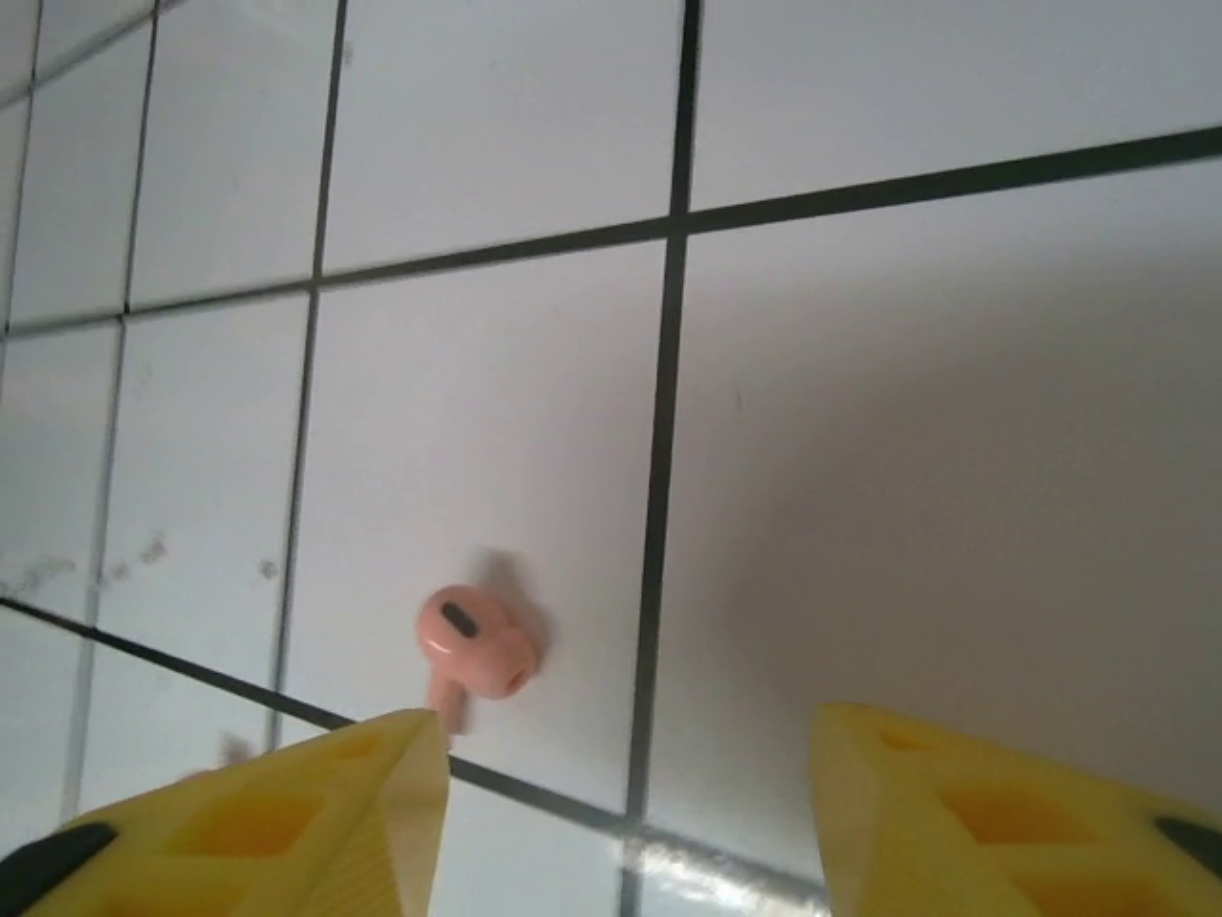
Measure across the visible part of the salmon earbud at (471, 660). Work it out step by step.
True size ≈ 2.1 cm
Edge pixels: (429, 599), (497, 698)
Size in the image = √((497 − 429)² + (698 − 599)²) = 120 px
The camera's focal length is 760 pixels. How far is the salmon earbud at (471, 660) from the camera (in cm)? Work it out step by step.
Depth = focal length × true size ÷ size in the image = 760 × 2.1 ÷ 120 = 13.3 cm
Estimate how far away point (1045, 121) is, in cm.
9.7
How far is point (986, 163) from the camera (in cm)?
10.1
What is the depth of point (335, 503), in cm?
17.1
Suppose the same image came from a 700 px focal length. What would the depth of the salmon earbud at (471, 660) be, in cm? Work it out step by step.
Depth = focal length × true size ÷ size in the image = 700 × 2.1 ÷ 120 = 12.2 cm
